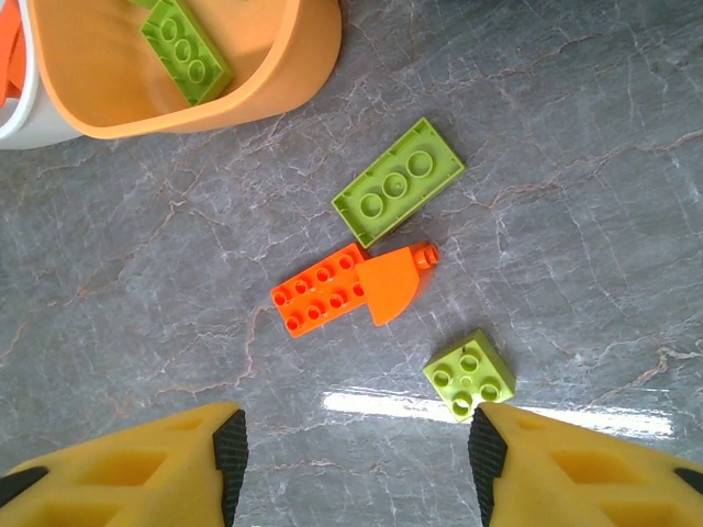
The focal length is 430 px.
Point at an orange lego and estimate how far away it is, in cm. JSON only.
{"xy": [352, 289], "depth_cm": 22.8}
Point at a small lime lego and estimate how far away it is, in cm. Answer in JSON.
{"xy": [470, 377], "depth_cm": 20.3}
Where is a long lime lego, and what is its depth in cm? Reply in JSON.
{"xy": [397, 195], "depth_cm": 21.5}
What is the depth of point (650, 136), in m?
0.18
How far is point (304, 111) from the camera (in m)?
0.24
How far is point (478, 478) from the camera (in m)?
0.09
